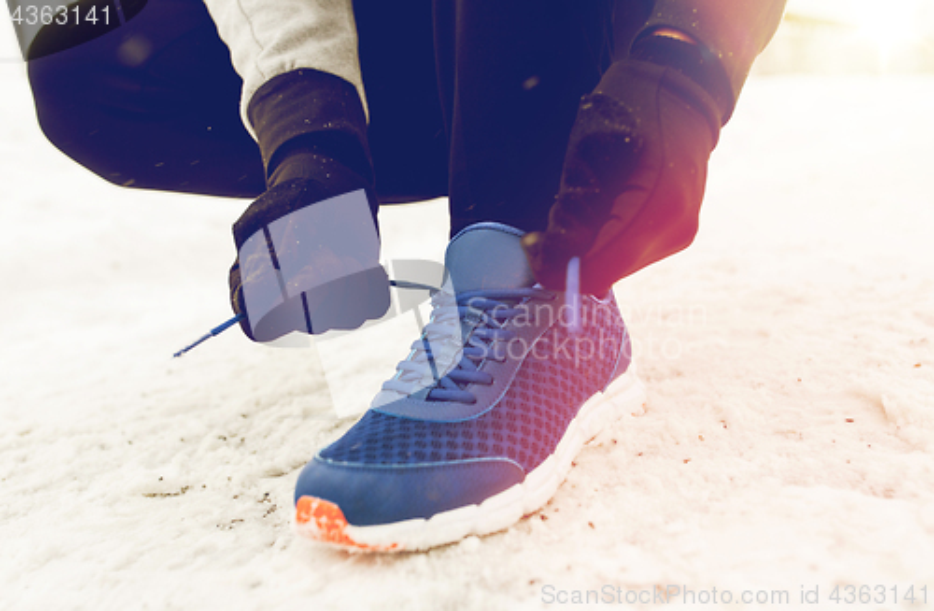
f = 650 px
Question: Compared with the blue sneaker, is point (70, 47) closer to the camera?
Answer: No

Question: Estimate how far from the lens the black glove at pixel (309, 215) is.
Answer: 16.7 in

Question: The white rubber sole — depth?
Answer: 15.2 in

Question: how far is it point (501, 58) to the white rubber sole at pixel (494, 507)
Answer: 12.0 in

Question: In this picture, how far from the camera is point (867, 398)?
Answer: 18.8 in

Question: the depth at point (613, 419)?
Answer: 19.9 in

